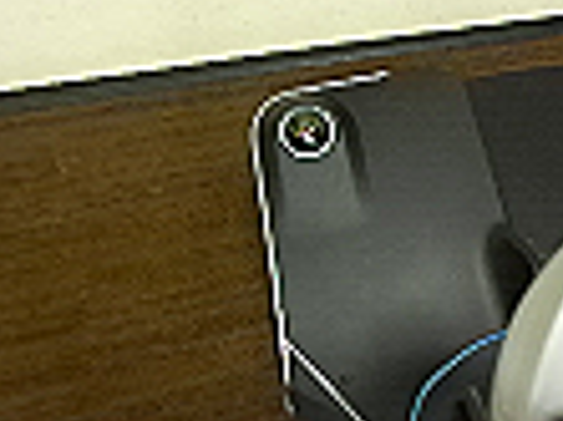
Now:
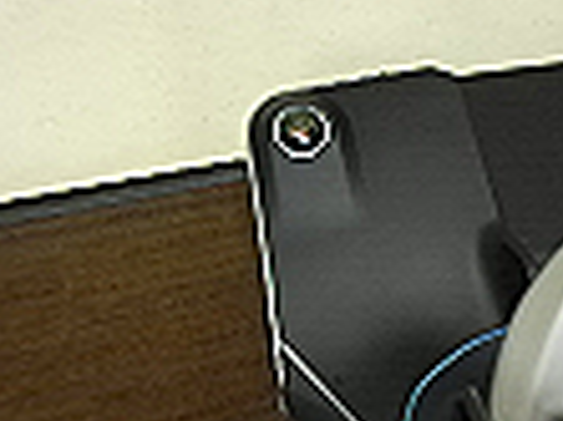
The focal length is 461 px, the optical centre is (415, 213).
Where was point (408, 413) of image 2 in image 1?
[413, 415]
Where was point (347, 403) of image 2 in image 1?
[352, 403]
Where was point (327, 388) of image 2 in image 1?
[332, 388]
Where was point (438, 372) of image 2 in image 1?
[444, 373]
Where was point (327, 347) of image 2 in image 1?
[332, 347]
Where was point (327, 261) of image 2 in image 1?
[332, 261]
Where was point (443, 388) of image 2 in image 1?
[448, 388]
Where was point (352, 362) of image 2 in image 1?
[358, 362]
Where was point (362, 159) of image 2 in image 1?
[367, 159]
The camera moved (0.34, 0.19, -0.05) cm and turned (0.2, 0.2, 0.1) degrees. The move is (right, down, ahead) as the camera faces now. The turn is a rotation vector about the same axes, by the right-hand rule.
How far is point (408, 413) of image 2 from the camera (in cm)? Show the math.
In image 1: (413, 415)
Lens distortion: small
Corrected for the turn = (413, 415) rotated by (-0.2, -0.2, -0.1) degrees = (412, 417)
Parallax in x = 412 - 408 = 4 px, too small to triangulate
Depth ~ 38.3 cm
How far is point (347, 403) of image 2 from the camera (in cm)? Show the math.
In image 1: (352, 403)
Lens distortion: small
Corrected for the turn = (352, 403) rotated by (-0.2, -0.2, -0.1) degrees = (351, 405)
Parallax in x = 351 - 347 = 4 px, too small to triangulate
Depth ~ 38.5 cm
